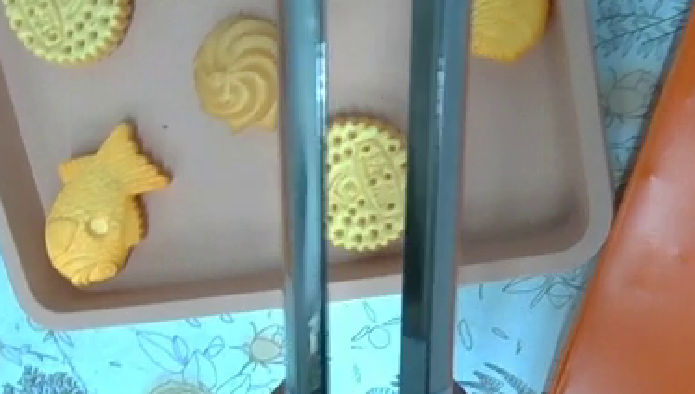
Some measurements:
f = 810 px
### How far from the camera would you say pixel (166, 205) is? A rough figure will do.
approximately 317 mm

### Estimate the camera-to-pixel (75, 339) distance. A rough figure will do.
approximately 352 mm

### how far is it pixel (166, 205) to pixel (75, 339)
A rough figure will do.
approximately 84 mm

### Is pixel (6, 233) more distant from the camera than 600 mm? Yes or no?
no

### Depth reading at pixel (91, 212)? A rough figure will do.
approximately 306 mm

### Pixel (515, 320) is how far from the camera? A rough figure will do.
approximately 312 mm

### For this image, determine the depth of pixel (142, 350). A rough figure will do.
approximately 346 mm

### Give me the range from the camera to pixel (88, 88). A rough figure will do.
approximately 317 mm

